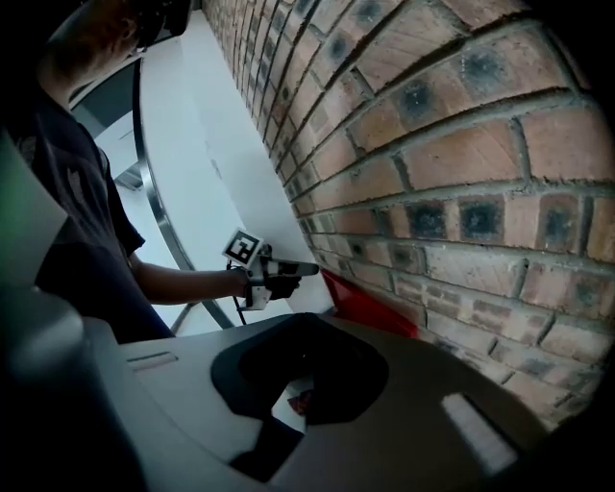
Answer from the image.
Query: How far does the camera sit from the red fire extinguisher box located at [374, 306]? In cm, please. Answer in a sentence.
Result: The range from the camera to the red fire extinguisher box located at [374, 306] is 31.2cm.
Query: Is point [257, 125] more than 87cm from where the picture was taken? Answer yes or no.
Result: no
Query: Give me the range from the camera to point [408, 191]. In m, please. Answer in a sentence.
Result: Relative to the camera, point [408, 191] sits at a depth of 0.144m.
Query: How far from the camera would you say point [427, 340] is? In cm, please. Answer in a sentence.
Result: From the viewpoint of this photo, point [427, 340] is 20.2cm away.
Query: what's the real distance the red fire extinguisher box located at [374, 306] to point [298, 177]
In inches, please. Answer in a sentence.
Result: The red fire extinguisher box located at [374, 306] and point [298, 177] are 14.9in apart.
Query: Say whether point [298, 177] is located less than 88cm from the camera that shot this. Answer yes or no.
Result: yes
